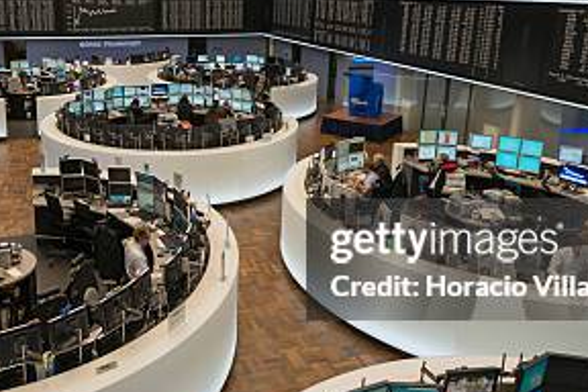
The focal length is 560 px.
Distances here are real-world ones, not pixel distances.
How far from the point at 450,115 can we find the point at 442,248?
7.71 meters

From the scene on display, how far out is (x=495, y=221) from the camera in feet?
27.2

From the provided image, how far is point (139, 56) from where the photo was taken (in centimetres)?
1865

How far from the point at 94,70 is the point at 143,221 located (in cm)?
1079

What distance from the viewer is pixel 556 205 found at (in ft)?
29.7

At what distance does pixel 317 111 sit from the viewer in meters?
17.8

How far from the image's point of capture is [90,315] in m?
4.72

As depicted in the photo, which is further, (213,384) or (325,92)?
(325,92)

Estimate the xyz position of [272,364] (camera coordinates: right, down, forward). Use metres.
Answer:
(-0.28, 1.77, 6.37)

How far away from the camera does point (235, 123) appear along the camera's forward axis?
33.5ft

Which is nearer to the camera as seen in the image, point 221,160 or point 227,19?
point 221,160

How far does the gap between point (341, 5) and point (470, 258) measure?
10.4 m

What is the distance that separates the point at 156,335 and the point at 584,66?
25.2ft

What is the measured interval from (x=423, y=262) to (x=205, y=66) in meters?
13.3

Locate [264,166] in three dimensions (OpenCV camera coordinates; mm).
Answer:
(-594, -579, 10544)

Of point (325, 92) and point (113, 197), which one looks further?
point (325, 92)

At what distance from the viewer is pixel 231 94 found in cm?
1289

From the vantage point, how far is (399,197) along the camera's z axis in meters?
8.24

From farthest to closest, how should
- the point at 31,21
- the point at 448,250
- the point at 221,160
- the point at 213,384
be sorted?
1. the point at 31,21
2. the point at 221,160
3. the point at 448,250
4. the point at 213,384

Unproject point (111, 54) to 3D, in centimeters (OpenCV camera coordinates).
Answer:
(-689, -534, 1996)

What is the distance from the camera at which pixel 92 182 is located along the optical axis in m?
7.90

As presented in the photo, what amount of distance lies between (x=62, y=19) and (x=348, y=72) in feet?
31.3

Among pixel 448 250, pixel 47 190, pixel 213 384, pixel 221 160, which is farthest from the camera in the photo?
pixel 221 160
